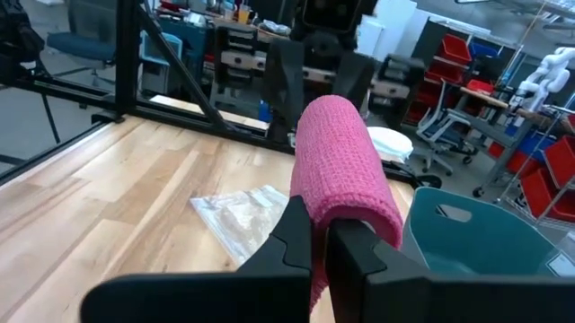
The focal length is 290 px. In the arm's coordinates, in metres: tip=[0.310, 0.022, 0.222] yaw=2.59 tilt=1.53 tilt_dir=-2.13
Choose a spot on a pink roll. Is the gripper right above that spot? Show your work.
Pink roll: pixel (338, 176)
Going straight down, the gripper lands at: (317, 212)
Error right in the image ≈ 0.001 m
Error up in the image ≈ -0.008 m (as if seen from straight overhead; perspective puts the point's pixel above the landing spot)
Image right, in the arm's axes = (cos(yaw), sin(yaw)) = (cos(2.59), sin(2.59)) = (-0.852, 0.524)
Image up, in the arm's axes = (-sin(yaw), cos(yaw)) = (-0.524, -0.852)
Move = error right × image right + error up × image up = 0.001 × (-0.852, 0.524) + (-0.008) × (-0.524, -0.852) = (0.003, 0.007) m
Goal = tip + move = (0.310, 0.022) + (0.003, 0.007) = (0.313, 0.029) m
Length of the move = √(0.003² + 0.007²) = 0.008 m
Lined up (within 0.02 m)? 0.008 < 0.02, so yes
